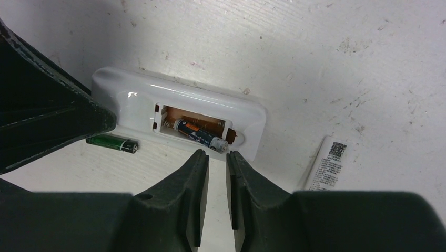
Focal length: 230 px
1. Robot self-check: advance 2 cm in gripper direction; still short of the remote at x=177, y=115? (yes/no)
yes
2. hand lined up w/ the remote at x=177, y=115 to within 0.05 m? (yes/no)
yes
